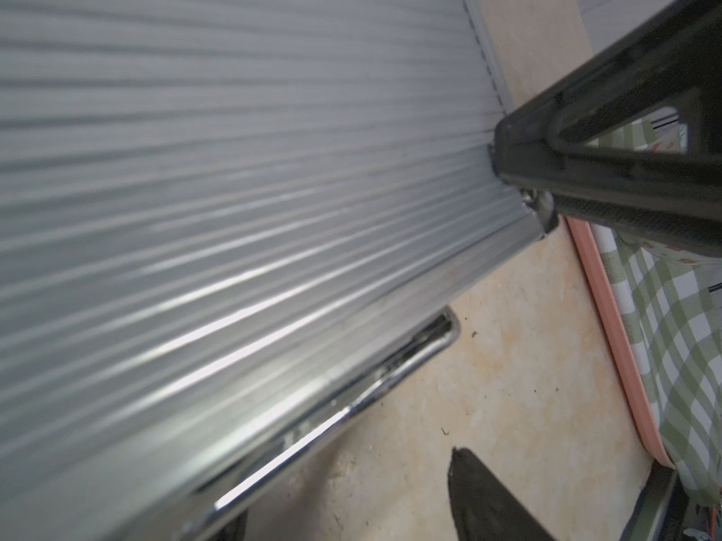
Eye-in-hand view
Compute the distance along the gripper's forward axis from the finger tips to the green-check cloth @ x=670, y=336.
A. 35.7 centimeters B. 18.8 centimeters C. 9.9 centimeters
B
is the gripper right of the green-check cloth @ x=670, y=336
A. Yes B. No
B
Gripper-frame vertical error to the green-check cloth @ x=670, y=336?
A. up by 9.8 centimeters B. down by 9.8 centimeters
B
